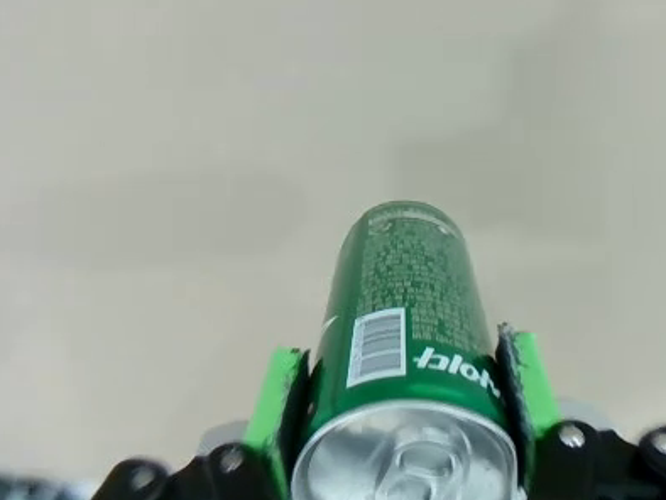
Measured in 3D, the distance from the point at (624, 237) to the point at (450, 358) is 237 mm.
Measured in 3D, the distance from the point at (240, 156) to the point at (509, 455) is 244 mm.
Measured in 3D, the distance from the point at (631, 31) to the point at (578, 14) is 30 mm.
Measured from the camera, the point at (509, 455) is 114 mm away.
